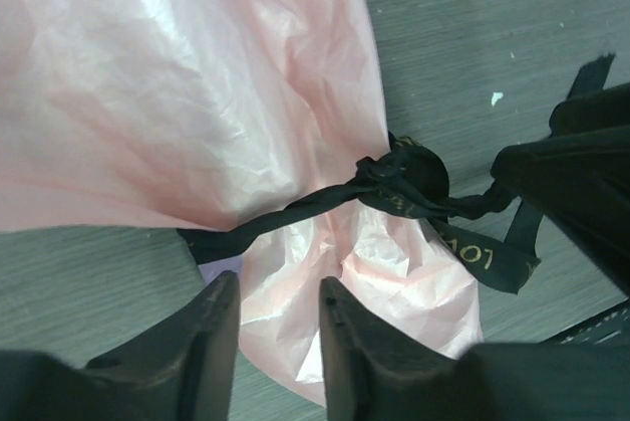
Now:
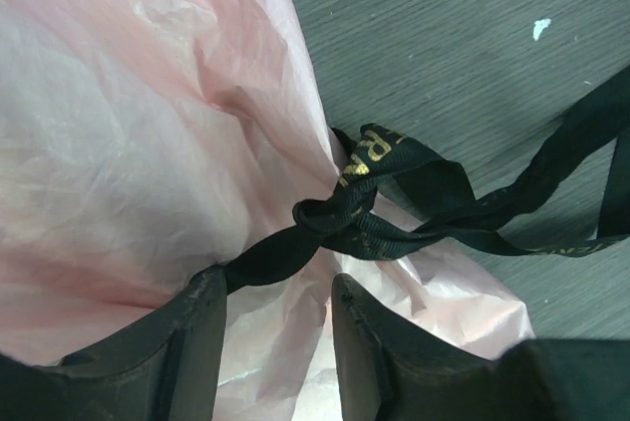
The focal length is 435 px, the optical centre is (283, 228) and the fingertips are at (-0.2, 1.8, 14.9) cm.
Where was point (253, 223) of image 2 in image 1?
[307, 178]
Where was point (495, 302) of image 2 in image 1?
[460, 272]
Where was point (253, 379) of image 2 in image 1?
[275, 321]
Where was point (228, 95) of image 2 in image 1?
[306, 82]
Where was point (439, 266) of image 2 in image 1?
[434, 235]
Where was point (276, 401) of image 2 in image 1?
[294, 340]
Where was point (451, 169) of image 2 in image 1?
[442, 174]
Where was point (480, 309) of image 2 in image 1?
[450, 277]
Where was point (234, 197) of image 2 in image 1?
[297, 156]
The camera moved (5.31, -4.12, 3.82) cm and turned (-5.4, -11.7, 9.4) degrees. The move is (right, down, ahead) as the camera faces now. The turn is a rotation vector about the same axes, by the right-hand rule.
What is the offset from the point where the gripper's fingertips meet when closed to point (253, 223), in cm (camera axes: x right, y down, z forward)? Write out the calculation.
Match in image 1: (307, 178)
Lens distortion: small
Without the rotation = (307, 178) rotated by (5.4, 11.7, -9.4) degrees = (387, 123)
Shift in x = 387 - 253 = 134 px
Pixels from centre = 387 - 283 = 104 px
Depth = (focal length * move right - pixels from centre * move ahead) / shift = (435 * 5.31 - 104 * 3.82) / 134 = (2309.85 - 397.28) / 134 = 1912.57 / 134 = 14.3 cm
Right of the camera = (x - centre x) * depth / focal length = (253 - 283) * 14.3 / 435 = -1.0 cm
Down from the camera = (y - centre y) * depth / focal length = (223 - 228) * 14.3 / 435 = -0.2 cm
From the fingertips = (right, down, depth) - fingertips = (-1.0, -0.2, 14.3) - (-0.2, 1.8, 14.9) = (-0.8, -2.0, -0.6) cm
Between the fingers? maybe
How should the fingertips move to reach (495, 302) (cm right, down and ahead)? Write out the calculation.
Match in image 1: (460, 272)
Lens distortion: small
Without the rotation = (460, 272) rotated by (5.4, 11.7, -9.4) degrees = (576, 193)
Shift in y = 193 - 302 = -109 px
Pixels from centre = 193 - 228 = -35 px
Depth = (focal length * move down - pixels from centre * move ahead) / shift = (435 * (-4.12) - (-35) * 3.82) / (-109) = (-1792.2 - (-133.7)) / (-109) = -1658.5 / (-109) = 15.2 cm
Right of the camera = (x - centre x) * depth / focal length = (495 - 283) * 15.2 / 435 = 7.4 cm
Down from the camera = (y - centre y) * depth / focal length = (302 - 228) * 15.2 / 435 = 2.6 cm
From the fingertips = (right, down, depth) - fingertips = (7.4, 2.6, 15.2) - (-0.2, 1.8, 14.9) = (7.6, 0.8, 0.3) cm
Between the fingers? no
